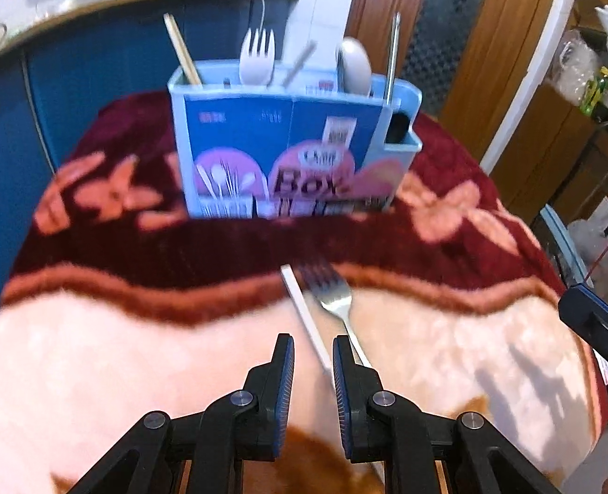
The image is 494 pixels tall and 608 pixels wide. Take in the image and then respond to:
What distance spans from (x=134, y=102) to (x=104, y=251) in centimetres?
32.7

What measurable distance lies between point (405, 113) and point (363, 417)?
24.3 centimetres

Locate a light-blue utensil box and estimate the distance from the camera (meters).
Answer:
(292, 146), 0.182 meters

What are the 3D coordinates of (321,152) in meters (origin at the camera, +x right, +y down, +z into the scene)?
(0.012, -0.065, 0.189)

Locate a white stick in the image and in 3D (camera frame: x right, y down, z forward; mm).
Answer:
[306,317], at (1, 43, 174)

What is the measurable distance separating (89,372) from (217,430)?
134mm

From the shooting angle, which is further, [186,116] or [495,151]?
[495,151]

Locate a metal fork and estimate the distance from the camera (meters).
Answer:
[334,295], 0.182 meters

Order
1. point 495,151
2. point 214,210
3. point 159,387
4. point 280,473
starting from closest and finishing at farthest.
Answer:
point 280,473, point 159,387, point 214,210, point 495,151

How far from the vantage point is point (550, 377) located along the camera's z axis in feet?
0.520

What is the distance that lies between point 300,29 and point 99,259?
1.457 meters

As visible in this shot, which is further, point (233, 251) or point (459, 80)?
point (459, 80)

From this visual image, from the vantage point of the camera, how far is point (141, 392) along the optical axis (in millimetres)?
130

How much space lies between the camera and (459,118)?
1.191 m

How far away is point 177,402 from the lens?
0.430ft

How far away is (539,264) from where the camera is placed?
24.7 centimetres

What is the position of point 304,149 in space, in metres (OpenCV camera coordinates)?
(0.000, -0.065, 0.186)

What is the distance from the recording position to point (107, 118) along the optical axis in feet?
1.081

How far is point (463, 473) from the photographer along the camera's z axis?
4.6 cm

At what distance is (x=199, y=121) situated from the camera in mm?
159
